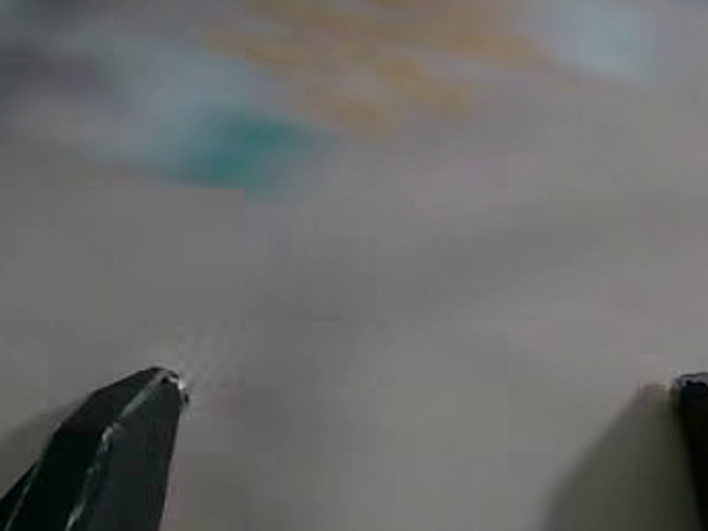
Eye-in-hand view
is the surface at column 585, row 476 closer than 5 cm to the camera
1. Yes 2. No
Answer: 2. No
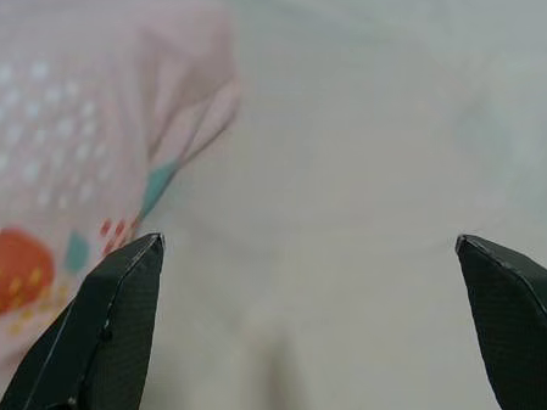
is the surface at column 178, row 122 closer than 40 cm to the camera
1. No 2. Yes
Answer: 2. Yes
